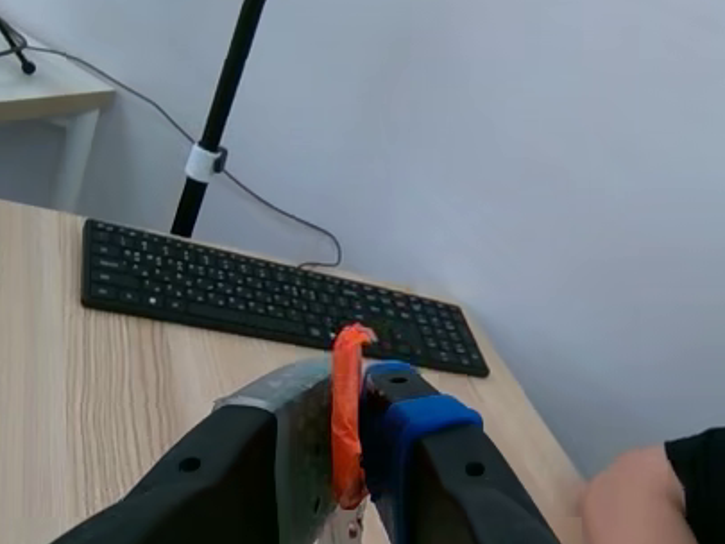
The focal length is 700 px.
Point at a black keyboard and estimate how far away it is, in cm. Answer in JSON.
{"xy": [142, 274], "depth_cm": 61.1}
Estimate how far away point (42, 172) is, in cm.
95.2
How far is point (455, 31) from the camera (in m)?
0.764
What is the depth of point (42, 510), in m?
0.410
